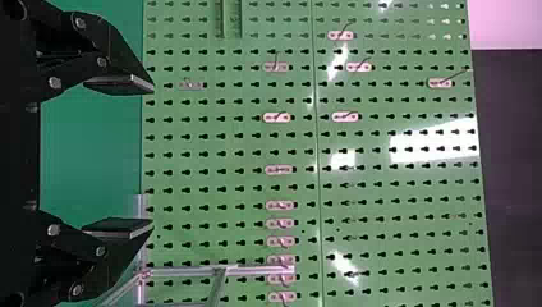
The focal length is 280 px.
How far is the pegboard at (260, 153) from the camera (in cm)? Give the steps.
True size ≈ 98.4 cm
Endpoints: (143, 153), (478, 153)
Size in pixels = 478 − 143 = 335 px
Depth = focal length × true size / size in pixels = 280 × 98.4 / 335 = 82.2 cm
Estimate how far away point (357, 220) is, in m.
0.788
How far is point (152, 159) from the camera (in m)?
0.766
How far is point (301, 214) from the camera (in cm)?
77.9
